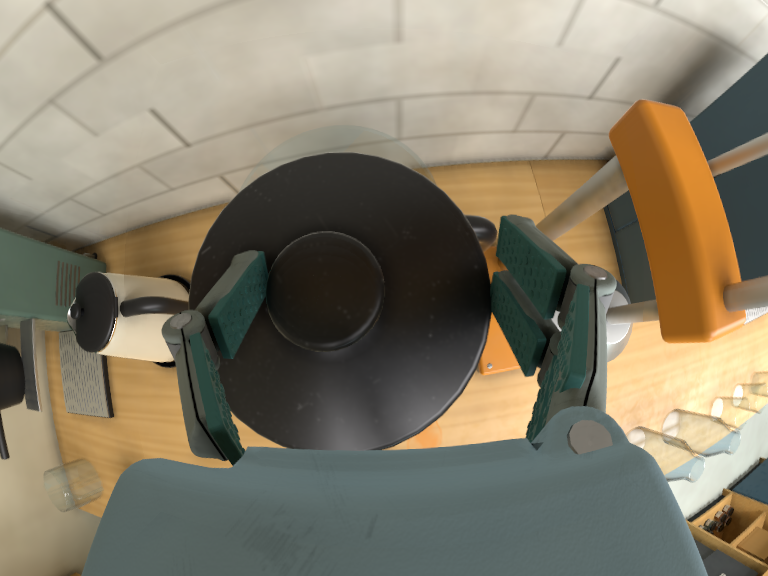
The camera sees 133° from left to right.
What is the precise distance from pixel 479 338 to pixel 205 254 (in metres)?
0.136

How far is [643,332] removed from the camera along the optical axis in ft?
1.694

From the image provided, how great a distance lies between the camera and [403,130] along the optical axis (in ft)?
1.503

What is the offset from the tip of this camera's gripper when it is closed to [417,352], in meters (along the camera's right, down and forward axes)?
(0.015, 0.032, 0.007)

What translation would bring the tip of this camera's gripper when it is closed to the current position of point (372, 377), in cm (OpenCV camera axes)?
(-0.4, 4.3, 0.6)

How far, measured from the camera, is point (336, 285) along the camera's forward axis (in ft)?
0.424

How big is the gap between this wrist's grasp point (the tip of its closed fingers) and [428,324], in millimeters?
30

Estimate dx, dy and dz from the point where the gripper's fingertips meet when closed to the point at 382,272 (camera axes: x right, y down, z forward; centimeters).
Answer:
(0.0, -0.2, 1.1)

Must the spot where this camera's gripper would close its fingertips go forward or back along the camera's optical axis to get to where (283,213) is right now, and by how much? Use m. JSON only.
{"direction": "forward", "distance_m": 0.019}

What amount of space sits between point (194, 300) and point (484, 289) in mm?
138

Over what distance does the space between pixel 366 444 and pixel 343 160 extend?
0.437 feet

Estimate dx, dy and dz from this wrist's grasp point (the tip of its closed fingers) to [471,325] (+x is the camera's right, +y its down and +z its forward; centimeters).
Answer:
(3.9, 2.1, 1.0)

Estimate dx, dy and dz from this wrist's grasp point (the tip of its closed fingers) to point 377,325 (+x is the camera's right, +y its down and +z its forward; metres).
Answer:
(-0.002, 0.021, 0.007)

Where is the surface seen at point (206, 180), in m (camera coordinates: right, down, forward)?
(-0.306, -0.185, 0.493)

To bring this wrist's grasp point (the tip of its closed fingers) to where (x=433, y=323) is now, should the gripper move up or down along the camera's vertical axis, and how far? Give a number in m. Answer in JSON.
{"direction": "down", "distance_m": 0.020}

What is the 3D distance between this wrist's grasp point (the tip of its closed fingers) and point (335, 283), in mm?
18

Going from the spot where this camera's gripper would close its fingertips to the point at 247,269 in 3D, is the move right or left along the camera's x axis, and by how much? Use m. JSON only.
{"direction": "left", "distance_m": 0.051}

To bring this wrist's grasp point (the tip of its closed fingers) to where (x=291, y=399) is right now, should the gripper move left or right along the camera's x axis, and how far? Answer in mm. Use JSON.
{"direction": "left", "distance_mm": 39}

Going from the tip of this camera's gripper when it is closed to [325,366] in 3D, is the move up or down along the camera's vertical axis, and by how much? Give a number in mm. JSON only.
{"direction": "down", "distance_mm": 38}

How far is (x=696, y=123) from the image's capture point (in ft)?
0.876
